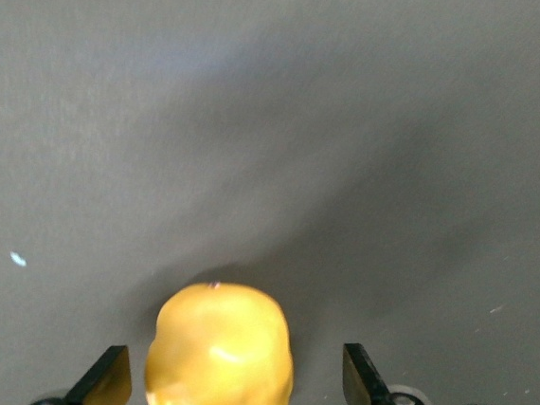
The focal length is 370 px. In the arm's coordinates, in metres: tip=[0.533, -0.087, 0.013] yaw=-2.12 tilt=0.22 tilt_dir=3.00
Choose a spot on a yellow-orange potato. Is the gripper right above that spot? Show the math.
Yellow-orange potato: at (221, 362)
Spot straight below the gripper: (237, 368)
Offset right in the image ~ -0.006 m
Offset up in the image ~ 0.020 m
Image right, in the arm's axes = (cos(yaw), sin(yaw)) = (cos(-2.12), sin(-2.12)) = (-0.522, -0.853)
Image up, in the arm's axes = (-sin(yaw), cos(yaw)) = (0.853, -0.522)
Move = offset right * image right + offset up * image up = -0.006 * (-0.522, -0.853) + 0.020 * (0.853, -0.522) = (0.020, -0.005) m
Goal = tip + move = (0.533, -0.087) + (0.020, -0.005) = (0.553, -0.092) m
Distance to move = sqrt(0.020**2 + (-0.005)**2) = 0.021 m
Lined up (within 0.02 m)? 0.021 >= 0.02, so no
